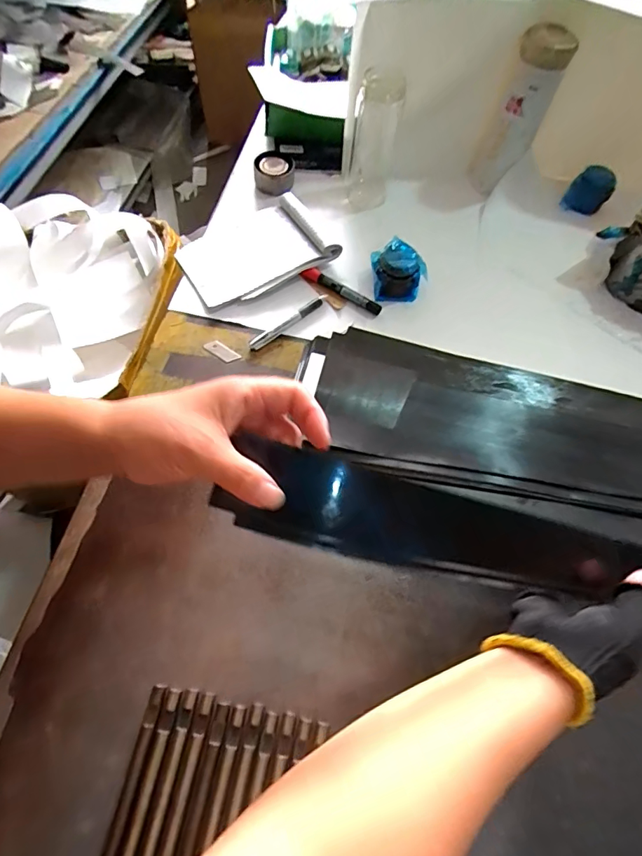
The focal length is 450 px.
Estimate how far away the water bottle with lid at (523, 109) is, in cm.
66.8
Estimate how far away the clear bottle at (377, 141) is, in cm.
65.4
